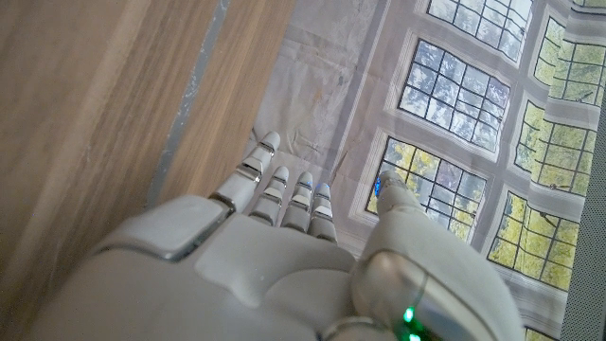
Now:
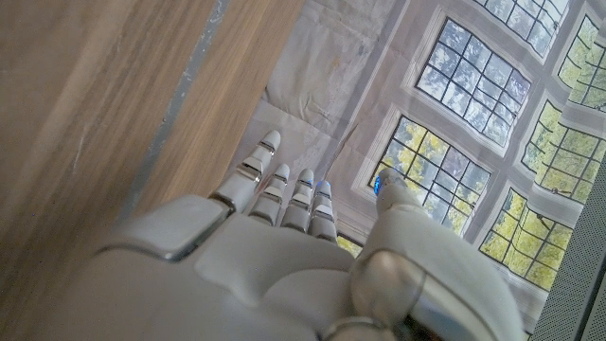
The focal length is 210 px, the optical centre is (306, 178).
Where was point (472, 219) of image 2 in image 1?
[475, 228]
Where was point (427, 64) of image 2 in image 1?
[406, 85]
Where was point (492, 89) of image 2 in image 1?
[473, 98]
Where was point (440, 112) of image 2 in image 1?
[426, 128]
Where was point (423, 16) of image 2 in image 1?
[396, 41]
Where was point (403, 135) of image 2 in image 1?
[393, 156]
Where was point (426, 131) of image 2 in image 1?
[415, 148]
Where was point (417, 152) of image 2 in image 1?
[409, 171]
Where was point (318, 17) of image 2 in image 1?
[296, 54]
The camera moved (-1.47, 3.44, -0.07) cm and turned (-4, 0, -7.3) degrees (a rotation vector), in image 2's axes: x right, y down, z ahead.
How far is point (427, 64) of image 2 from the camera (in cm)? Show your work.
Match in image 1: (406, 85)
Lens distortion: small, but non-square pixels can throw off triangulation
Depth ≈ 46.9 cm
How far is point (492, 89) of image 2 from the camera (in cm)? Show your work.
Match in image 1: (473, 98)
Lens distortion: small, but non-square pixels can throw off triangulation
Depth ≈ 49.3 cm
